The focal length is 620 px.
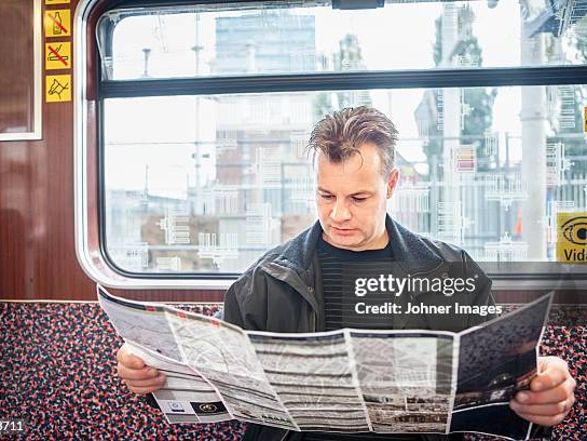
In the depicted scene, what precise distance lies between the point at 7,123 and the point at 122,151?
51cm

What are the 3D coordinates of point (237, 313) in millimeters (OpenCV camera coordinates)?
(-184, 310, 2044)

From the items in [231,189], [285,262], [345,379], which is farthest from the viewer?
[231,189]

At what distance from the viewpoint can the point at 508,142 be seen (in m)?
2.24

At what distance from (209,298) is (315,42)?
1067 millimetres

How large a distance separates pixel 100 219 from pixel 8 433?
3.11ft

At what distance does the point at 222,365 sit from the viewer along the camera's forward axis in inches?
68.1

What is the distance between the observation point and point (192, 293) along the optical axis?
2402mm

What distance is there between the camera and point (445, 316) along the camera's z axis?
1.94 metres

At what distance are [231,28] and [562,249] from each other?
1475 mm

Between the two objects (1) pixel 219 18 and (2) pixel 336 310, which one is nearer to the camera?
(2) pixel 336 310

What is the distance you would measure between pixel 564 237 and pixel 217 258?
1.28m

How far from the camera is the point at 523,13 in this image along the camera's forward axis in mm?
2249

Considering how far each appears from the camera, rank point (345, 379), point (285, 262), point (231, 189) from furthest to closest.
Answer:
1. point (231, 189)
2. point (285, 262)
3. point (345, 379)

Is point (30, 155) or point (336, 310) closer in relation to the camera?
point (336, 310)

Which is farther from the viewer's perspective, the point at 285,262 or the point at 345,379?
the point at 285,262

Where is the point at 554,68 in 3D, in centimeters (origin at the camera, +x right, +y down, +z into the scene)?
(94, -54, 223)

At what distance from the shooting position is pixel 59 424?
2482 millimetres

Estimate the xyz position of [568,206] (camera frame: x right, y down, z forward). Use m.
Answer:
(0.97, -0.05, 2.20)

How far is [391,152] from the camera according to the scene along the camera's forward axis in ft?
6.88

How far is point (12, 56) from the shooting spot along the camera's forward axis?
2540mm

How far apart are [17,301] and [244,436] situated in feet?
3.72

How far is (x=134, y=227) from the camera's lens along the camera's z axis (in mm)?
2520
